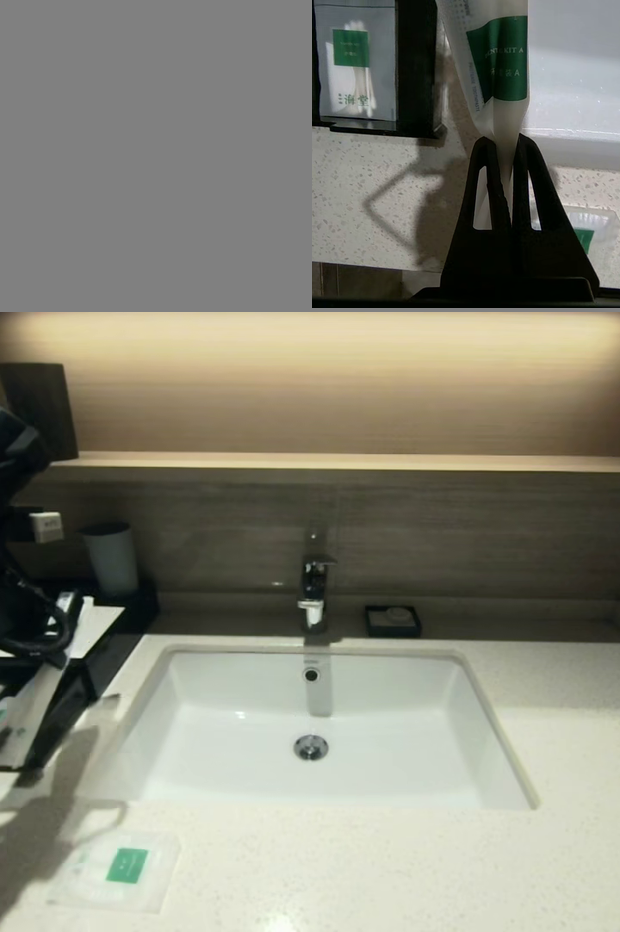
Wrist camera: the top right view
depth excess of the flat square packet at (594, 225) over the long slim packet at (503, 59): 6.5in
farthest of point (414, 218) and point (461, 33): Point (414, 218)
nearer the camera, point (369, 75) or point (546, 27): Point (369, 75)
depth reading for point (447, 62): 9.9in
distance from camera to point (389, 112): 9.9in
